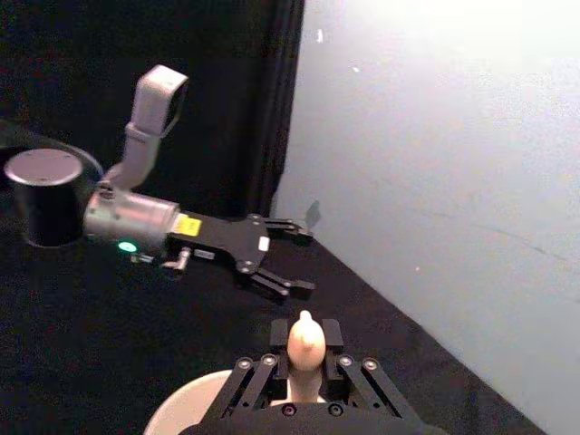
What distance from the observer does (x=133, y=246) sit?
1.116 ft

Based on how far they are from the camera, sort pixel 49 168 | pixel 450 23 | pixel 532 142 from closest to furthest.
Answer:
1. pixel 49 168
2. pixel 532 142
3. pixel 450 23

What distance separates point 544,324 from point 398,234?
9.49 inches

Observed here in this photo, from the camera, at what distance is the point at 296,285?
337 mm

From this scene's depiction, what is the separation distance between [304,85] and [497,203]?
1.958 ft

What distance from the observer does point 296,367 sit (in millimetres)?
142

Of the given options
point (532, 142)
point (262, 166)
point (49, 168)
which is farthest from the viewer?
point (262, 166)

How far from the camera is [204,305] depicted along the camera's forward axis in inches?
18.63

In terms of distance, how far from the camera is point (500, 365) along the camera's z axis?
425 millimetres

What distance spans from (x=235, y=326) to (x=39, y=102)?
2.211ft

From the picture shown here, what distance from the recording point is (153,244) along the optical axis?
33.7 cm

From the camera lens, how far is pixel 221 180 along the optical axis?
982 millimetres

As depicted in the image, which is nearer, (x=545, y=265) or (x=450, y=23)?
(x=545, y=265)

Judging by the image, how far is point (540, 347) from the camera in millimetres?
388

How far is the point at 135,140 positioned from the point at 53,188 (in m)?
0.09

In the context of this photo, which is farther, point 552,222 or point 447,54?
point 447,54

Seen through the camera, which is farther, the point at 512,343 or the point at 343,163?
the point at 343,163

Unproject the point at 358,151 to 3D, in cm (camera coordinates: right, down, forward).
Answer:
(13.6, -12.7, 68.8)

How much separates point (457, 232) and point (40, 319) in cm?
52.4

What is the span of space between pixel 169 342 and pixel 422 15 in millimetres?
591

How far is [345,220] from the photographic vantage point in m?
0.72

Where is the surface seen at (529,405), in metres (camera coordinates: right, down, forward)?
(0.270, 0.210, 0.395)

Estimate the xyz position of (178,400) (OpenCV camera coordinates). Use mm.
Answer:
(-73, 123, 239)
